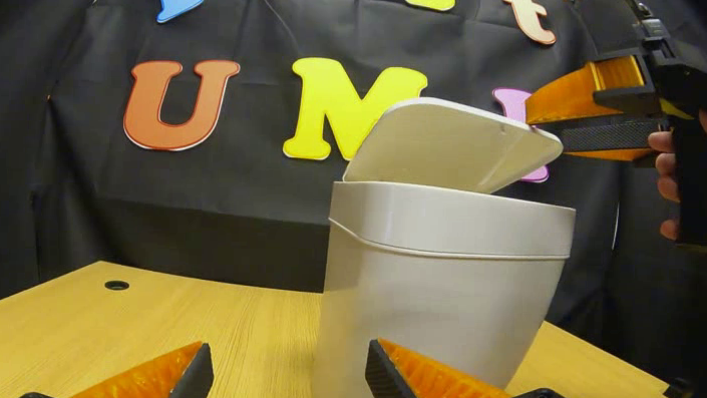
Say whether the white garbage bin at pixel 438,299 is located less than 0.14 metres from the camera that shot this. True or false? False
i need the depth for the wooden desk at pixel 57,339 0.235 metres
